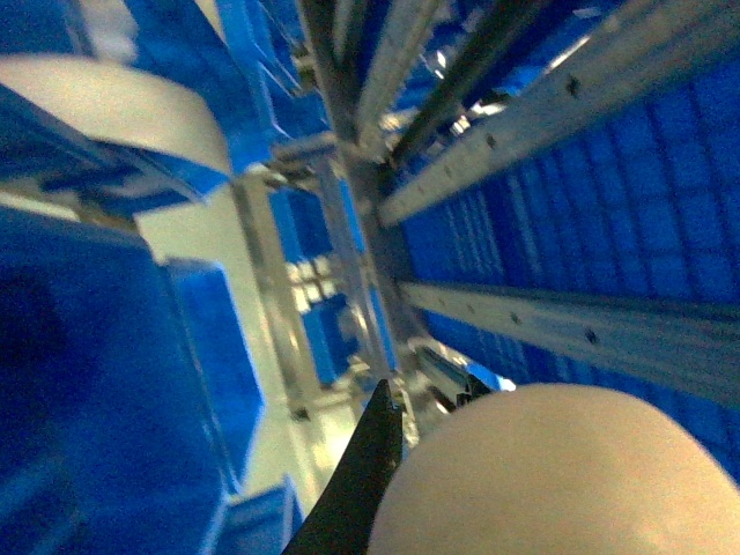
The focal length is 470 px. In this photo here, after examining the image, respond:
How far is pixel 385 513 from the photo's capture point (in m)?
0.079

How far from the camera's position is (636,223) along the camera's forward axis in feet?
0.903

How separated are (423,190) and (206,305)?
49.8cm

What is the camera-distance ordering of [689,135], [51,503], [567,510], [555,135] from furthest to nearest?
[51,503] > [555,135] > [689,135] > [567,510]

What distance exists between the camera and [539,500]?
0.072 metres

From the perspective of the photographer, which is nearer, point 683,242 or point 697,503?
point 697,503

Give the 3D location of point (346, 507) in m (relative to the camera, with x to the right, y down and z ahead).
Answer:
(-0.006, 0.038, 0.082)

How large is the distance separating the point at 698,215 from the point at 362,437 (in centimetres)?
22.9

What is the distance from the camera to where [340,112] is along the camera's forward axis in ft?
2.602

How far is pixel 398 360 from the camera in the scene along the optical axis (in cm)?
86.7

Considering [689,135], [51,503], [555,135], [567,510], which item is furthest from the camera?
[51,503]

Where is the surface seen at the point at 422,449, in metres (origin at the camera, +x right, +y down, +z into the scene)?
(0.008, 0.029, 0.087)

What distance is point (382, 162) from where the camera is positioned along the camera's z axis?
84.1 cm

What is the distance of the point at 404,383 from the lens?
88.0cm

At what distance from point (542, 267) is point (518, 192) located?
0.221ft

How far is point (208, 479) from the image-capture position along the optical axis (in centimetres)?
56.7

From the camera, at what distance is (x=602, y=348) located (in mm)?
293

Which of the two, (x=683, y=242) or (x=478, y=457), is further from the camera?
(x=683, y=242)

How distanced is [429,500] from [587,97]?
25.3 centimetres

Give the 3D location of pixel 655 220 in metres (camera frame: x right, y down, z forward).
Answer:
(0.155, -0.041, 0.261)
